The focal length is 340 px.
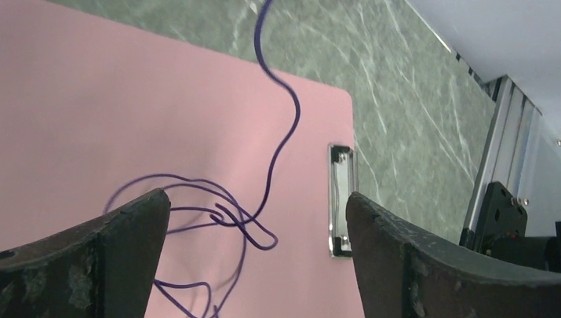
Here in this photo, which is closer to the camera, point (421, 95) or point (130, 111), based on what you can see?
point (130, 111)

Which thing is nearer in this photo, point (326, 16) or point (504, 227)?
point (326, 16)

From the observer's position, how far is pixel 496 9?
0.452 meters

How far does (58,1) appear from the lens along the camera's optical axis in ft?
0.736

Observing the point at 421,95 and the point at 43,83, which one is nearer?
the point at 43,83

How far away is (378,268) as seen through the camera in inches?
4.13

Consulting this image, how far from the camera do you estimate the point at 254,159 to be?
0.269 m

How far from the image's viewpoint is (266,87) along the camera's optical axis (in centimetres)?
29.2

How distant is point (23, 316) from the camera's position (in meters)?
0.060

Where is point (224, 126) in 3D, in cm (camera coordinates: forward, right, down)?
(26.3, -4.4, -2.5)

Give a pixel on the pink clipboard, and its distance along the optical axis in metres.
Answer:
[56, 108], 0.207 metres

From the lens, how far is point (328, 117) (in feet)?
1.040

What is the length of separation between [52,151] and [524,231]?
1.637 ft

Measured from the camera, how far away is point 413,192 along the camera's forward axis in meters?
0.351

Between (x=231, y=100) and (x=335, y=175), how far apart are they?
11.1 cm

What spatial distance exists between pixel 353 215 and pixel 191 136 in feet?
0.498

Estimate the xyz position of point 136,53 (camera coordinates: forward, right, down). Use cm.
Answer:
(24.2, -10.5, -7.6)

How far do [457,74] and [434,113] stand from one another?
0.092m

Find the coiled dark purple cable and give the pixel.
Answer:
[241, 223]
